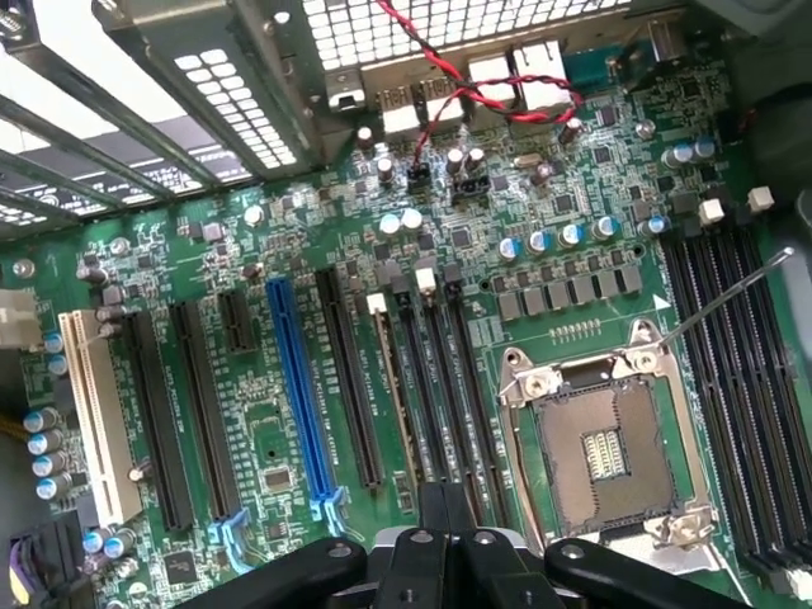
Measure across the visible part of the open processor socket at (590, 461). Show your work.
Physical size ≈ 7.6 cm
Opposite edges: (517, 477), (694, 439)
Size in the image = √((694 - 517)² + (477 - 439)²) = 181 px
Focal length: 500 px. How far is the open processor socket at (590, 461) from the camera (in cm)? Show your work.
Depth = focal length · physical size / size in the image = 500 · 7.6 / 181 = 21.0 cm
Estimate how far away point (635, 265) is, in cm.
20.4
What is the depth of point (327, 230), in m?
0.21
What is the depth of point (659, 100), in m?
0.21
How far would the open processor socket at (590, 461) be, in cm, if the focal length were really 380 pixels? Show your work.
Depth = focal length · physical size / size in the image = 380 · 7.6 / 181 = 16.0 cm
